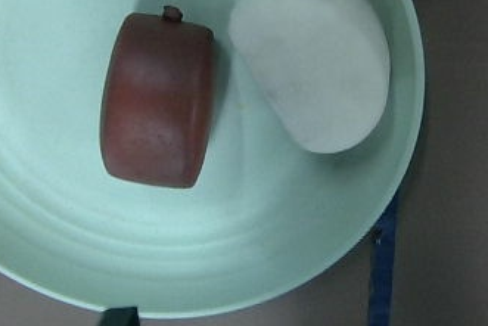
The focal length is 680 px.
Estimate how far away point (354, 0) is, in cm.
22.6
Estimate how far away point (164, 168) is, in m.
0.234
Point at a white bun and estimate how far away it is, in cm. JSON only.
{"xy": [314, 59], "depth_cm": 22.0}
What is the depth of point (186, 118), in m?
0.228
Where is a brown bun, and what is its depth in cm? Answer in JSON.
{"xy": [158, 99], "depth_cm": 22.6}
